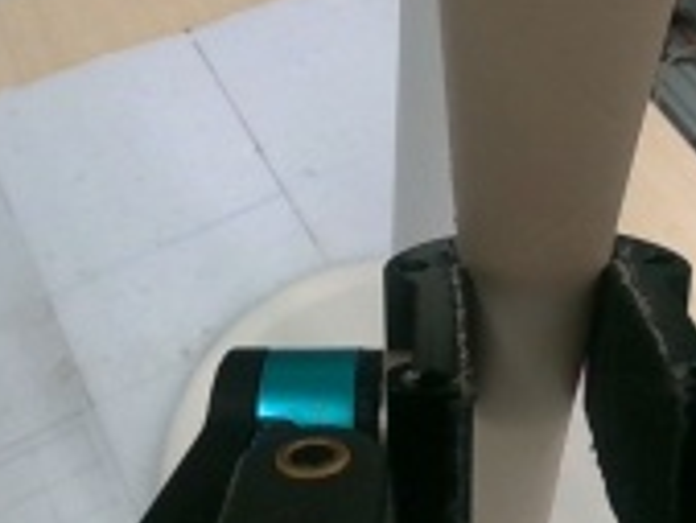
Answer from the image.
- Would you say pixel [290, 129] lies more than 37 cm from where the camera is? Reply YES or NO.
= YES
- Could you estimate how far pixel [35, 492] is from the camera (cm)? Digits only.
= 39.5
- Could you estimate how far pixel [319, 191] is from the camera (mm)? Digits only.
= 469
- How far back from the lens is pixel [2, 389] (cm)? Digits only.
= 42.1
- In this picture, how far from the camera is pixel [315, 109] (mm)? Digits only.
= 498
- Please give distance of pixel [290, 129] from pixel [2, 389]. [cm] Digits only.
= 19.3
